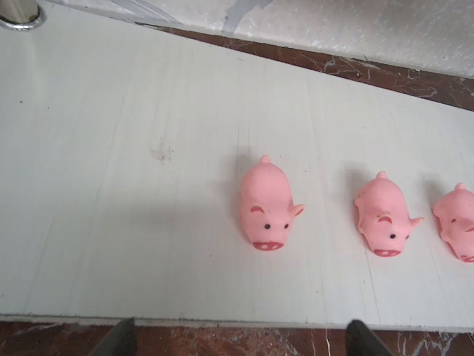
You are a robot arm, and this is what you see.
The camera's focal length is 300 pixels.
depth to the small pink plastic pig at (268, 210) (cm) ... 16.1
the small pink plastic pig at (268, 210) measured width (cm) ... 3.3
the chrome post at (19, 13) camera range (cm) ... 19.7
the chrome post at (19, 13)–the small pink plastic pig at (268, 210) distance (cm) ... 20.4
